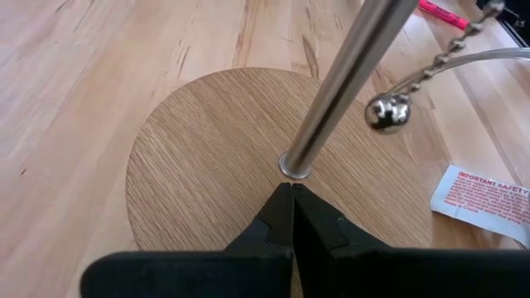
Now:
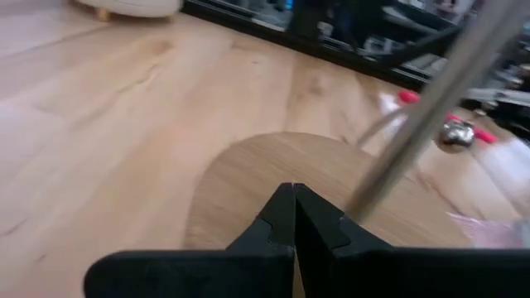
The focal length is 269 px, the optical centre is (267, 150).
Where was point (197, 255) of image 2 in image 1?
on the gripper
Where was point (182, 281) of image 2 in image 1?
on the gripper
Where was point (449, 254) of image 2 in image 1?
on the gripper
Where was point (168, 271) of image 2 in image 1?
on the gripper
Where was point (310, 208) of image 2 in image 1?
on the gripper
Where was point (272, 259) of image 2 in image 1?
on the gripper
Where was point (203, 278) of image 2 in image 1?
on the gripper
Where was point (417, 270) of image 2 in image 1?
on the gripper
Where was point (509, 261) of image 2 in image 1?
on the gripper
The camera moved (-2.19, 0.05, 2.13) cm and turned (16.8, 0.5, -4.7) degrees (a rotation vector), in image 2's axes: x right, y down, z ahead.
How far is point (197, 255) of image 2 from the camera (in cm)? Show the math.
Same point in image 1: it moves with the camera, so can't triangulate
Depth ≈ 3.5 cm
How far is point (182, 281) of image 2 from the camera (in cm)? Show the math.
Same point in image 1: it moves with the camera, so can't triangulate
Depth ≈ 3.5 cm
